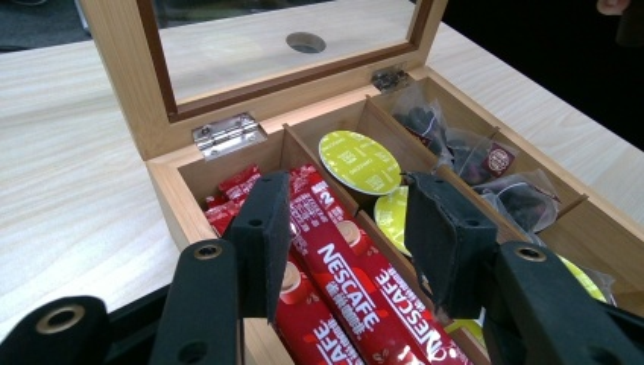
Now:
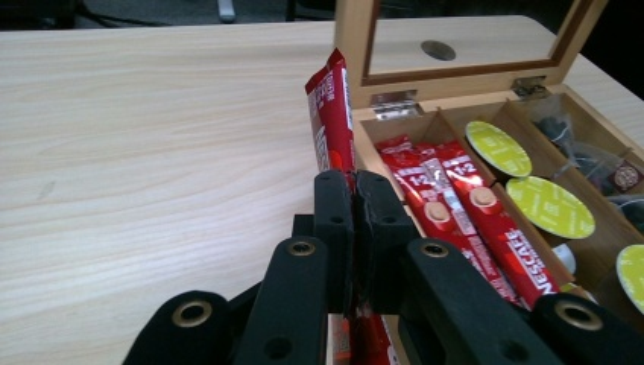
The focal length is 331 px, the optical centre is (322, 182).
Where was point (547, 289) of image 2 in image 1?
[430, 341]
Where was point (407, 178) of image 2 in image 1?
hidden
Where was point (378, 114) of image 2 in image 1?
[207, 151]
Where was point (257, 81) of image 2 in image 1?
[78, 120]
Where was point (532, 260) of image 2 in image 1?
[409, 306]
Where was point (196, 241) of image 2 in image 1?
out of view
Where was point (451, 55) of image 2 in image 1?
[321, 46]
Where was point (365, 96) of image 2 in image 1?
[181, 133]
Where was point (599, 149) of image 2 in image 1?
[470, 133]
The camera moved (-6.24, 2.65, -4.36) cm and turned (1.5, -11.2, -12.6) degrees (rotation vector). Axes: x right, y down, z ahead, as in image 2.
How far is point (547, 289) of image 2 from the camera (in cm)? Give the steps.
Same point in image 1: (430, 341)
Lens distortion: small
Corrected for the turn = (430, 341) rotated by (-1.5, 11.2, 12.6) degrees = (466, 394)
Shift in y = 394 − 289 = 105 px
Pixels from centre = 394 − 182 = 212 px
Depth = (focal length × move down − pixels from centre × move ahead) ÷ shift = (331 × 2.65 − 212 × (-4.36)) ÷ 105 = (877.15 − (-924.32)) ÷ 105 = 1801.47 ÷ 105 = 17.2 cm
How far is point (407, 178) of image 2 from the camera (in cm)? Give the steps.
Same point in image 1: hidden, so can't triangulate
Depth by eye ≈ 19.8 cm
